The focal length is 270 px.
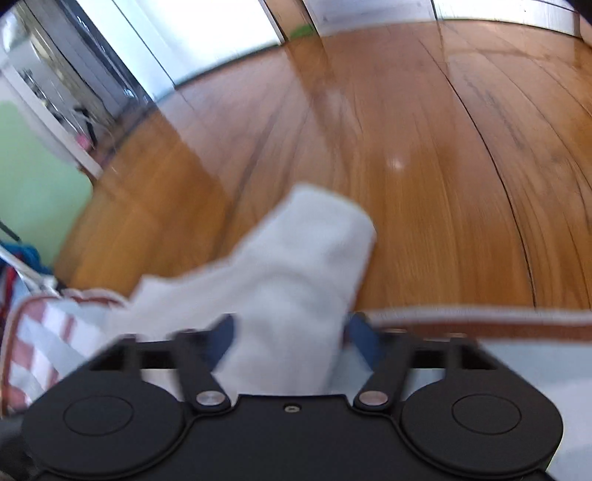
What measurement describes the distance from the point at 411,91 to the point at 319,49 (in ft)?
1.70

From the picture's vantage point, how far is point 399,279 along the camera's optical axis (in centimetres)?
22.1

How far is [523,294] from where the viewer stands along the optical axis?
0.530 ft

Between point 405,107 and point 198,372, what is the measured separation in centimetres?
43.5

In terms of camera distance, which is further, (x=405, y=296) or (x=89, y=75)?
(x=89, y=75)

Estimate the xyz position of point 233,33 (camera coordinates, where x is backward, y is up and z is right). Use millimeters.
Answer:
(-909, 994, -254)

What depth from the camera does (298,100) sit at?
49.7cm

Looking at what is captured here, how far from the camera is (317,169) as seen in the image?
0.34 m

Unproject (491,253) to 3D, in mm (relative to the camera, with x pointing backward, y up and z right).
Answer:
(-194, 0, 178)

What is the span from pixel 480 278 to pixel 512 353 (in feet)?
0.24

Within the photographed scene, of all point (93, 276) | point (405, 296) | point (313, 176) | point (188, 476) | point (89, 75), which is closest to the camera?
point (188, 476)

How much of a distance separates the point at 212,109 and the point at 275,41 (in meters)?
0.58

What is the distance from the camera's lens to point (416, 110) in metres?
0.34

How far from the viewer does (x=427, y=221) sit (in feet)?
0.78

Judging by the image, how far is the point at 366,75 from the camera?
1.511ft

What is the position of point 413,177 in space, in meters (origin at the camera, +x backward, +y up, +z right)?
(-0.275, 0.086, 0.137)

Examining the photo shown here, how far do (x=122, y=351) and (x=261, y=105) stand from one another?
608mm

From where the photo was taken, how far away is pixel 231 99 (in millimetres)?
680

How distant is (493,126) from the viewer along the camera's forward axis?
0.868ft

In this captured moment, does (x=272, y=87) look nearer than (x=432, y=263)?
No

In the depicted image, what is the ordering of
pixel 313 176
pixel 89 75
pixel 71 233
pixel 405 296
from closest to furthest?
1. pixel 405 296
2. pixel 313 176
3. pixel 71 233
4. pixel 89 75

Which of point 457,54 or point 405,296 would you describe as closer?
point 405,296

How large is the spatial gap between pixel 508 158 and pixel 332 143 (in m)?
0.24
